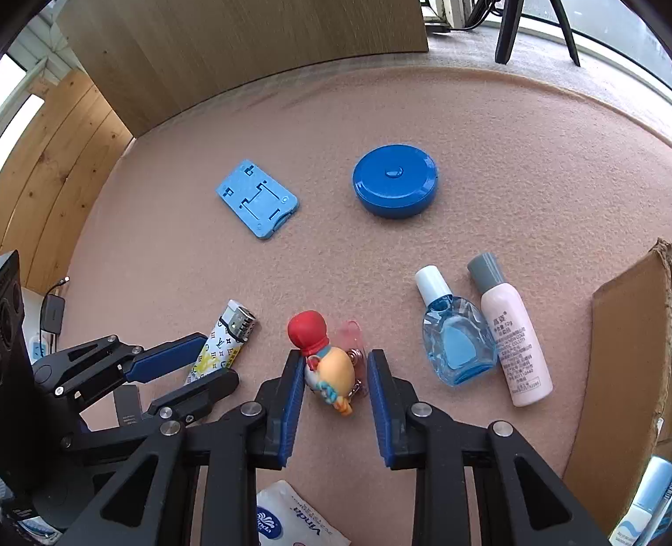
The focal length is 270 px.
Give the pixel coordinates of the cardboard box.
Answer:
(629, 357)

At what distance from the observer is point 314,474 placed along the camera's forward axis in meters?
0.113

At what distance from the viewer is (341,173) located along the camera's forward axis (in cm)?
17.3

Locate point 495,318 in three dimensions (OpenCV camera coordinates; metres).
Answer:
(0.069, 0.019, 0.102)

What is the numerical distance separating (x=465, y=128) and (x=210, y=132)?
26.5 centimetres

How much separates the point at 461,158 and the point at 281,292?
0.460ft

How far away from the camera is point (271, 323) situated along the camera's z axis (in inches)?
5.95

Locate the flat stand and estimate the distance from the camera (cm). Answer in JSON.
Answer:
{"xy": [257, 198], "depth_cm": 18.2}

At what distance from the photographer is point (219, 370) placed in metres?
0.136

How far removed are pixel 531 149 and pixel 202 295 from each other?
252mm

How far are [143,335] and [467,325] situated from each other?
0.239m

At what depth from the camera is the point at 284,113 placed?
8.80 inches

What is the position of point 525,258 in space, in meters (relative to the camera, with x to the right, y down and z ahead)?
(0.100, -0.009, 0.118)

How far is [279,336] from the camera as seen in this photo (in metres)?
0.147

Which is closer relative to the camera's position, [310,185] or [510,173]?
[510,173]

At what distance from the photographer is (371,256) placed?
14.6 centimetres

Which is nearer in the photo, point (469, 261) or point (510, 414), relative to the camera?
point (510, 414)

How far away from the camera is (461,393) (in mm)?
108

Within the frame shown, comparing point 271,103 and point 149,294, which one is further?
point 271,103

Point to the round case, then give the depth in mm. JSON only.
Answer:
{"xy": [396, 185], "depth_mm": 142}
